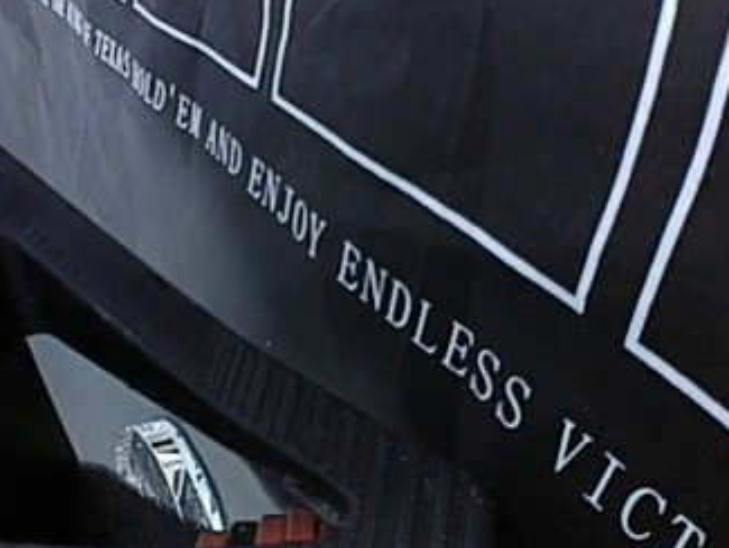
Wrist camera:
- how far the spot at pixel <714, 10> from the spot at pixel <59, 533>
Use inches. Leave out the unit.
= 5.3
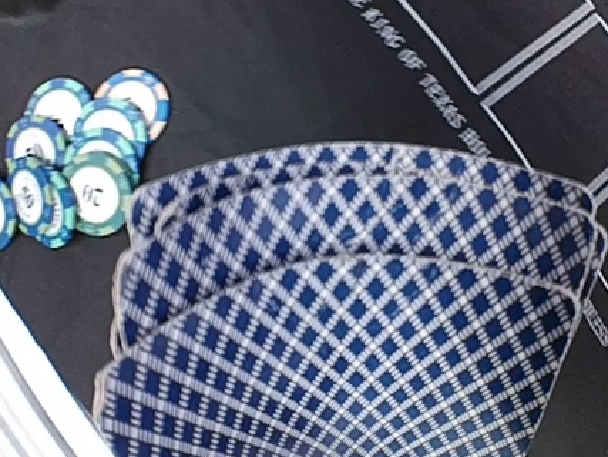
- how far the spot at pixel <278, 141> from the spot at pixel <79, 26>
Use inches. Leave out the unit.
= 4.8
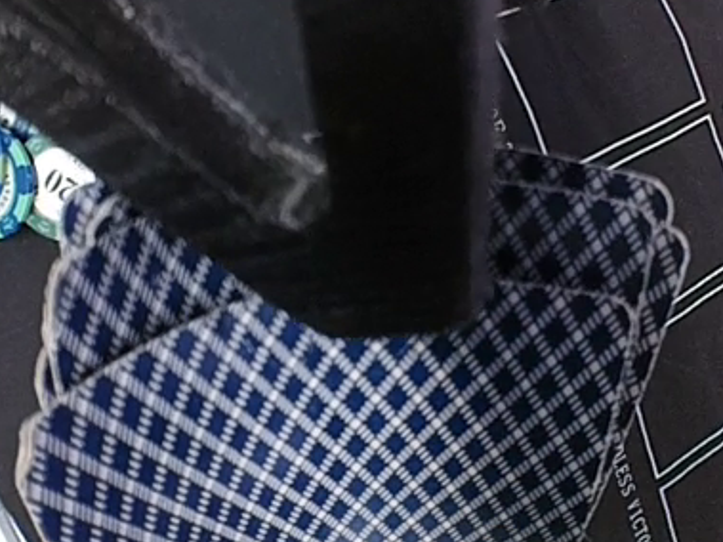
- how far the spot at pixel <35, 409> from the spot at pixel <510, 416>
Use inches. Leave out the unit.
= 8.3
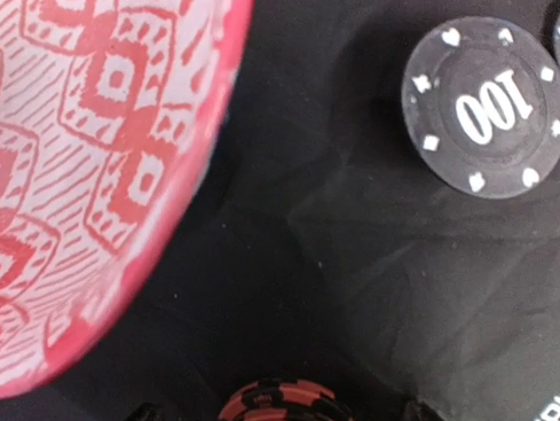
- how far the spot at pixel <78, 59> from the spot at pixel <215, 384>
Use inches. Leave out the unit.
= 3.7
